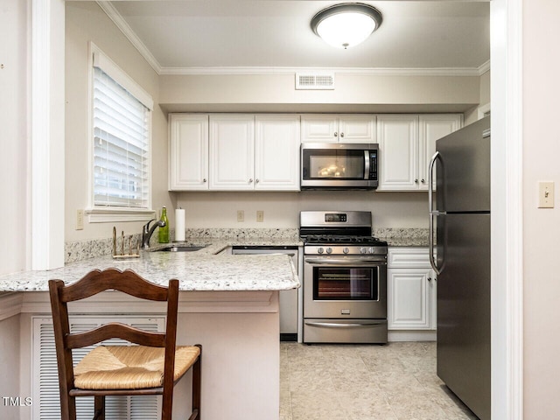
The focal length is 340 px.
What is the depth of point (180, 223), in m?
3.246
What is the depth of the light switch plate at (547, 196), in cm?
145.4
